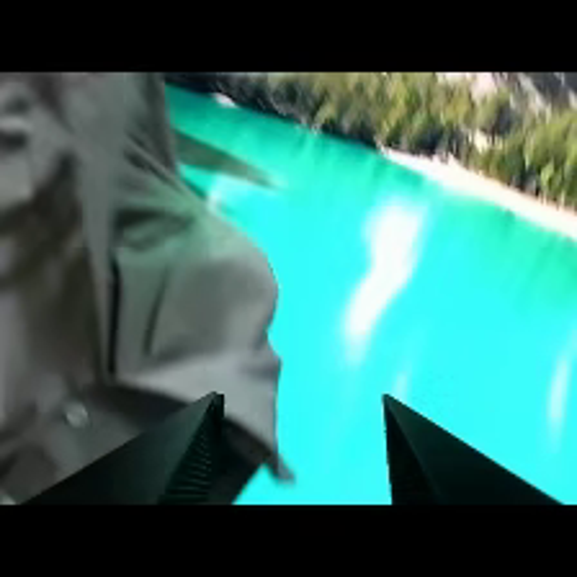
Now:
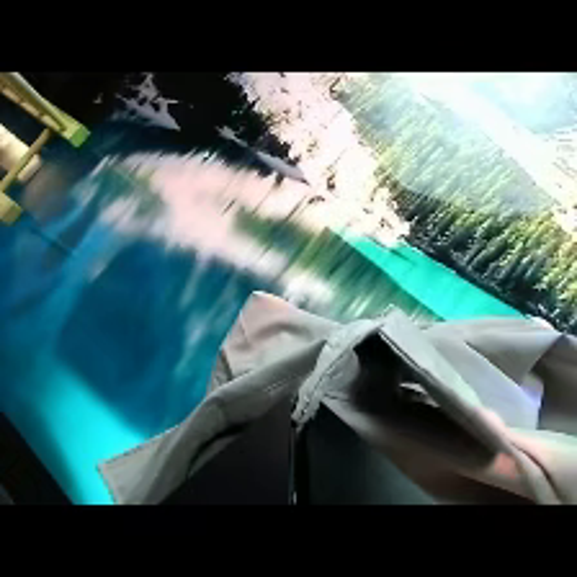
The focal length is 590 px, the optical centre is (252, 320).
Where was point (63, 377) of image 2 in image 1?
out of view
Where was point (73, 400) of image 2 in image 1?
out of view
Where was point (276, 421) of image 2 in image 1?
on the gripper
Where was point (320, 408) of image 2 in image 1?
on the gripper
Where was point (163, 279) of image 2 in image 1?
out of view
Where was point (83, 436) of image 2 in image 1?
out of view
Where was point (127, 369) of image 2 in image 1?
out of view
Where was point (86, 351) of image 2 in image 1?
out of view
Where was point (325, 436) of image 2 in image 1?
on the gripper
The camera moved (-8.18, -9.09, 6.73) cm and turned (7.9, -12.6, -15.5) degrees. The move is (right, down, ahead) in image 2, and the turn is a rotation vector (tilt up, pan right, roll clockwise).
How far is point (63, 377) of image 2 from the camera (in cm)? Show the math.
Match in image 1: out of view, so can't triangulate
Depth ≈ 50.7 cm
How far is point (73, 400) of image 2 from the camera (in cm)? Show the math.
Match in image 1: out of view, so can't triangulate
Depth ≈ 49.5 cm
